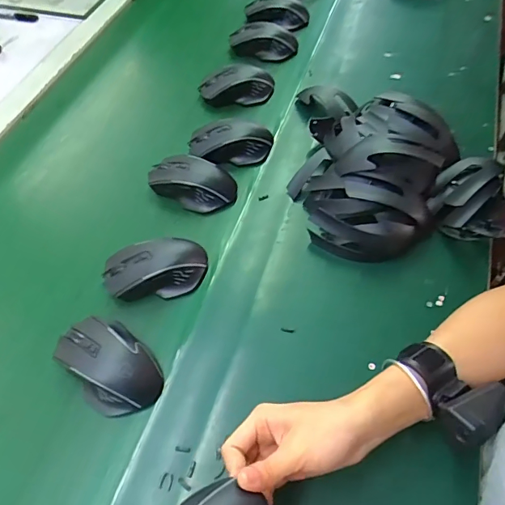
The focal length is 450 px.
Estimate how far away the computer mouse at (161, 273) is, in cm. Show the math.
Opposite edges: (103, 272), (207, 266)
Real size ~ 11.9 cm
Apparent size = sqrt((207 - 103)**2 + (272 - 266)**2) = 104 px
Distance from the camera = focal length * real size / apparent size = 450 * 11.9 / 104 = 51.5 cm
